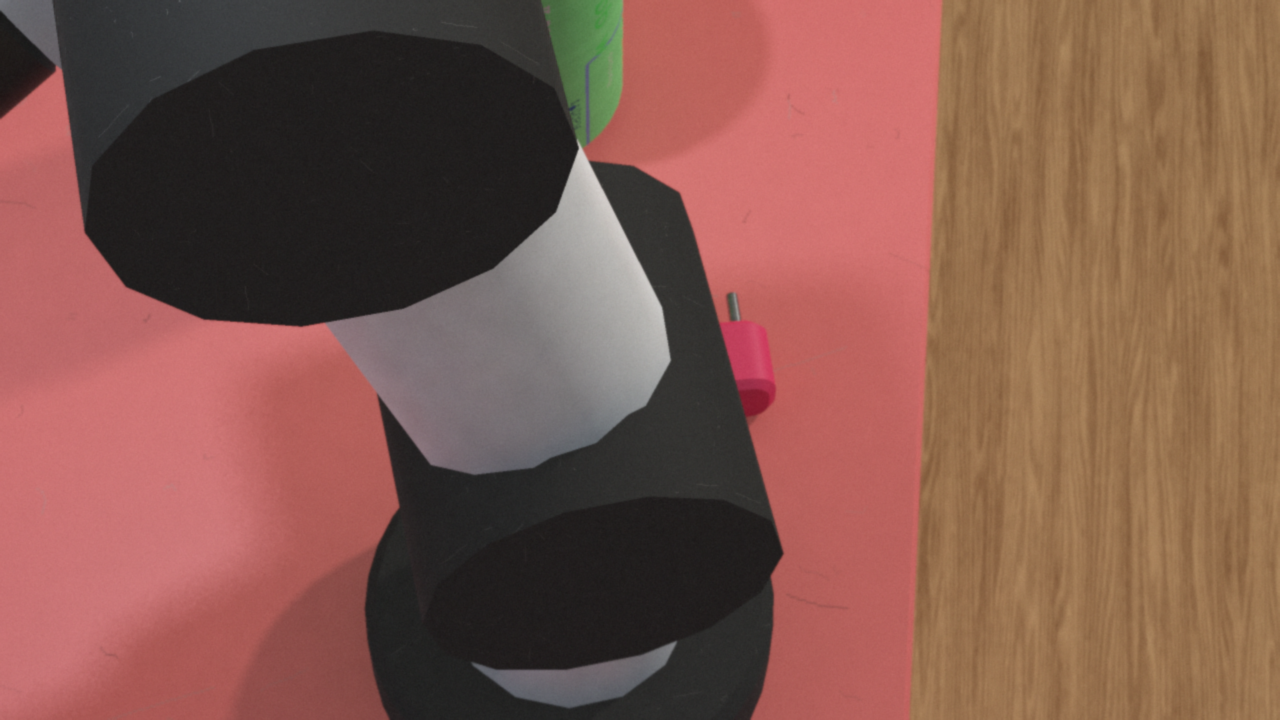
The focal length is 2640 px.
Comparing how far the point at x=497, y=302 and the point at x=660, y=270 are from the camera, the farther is the point at x=660, y=270.
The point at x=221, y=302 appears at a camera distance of 563mm.
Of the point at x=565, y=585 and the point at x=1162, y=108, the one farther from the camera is the point at x=1162, y=108.
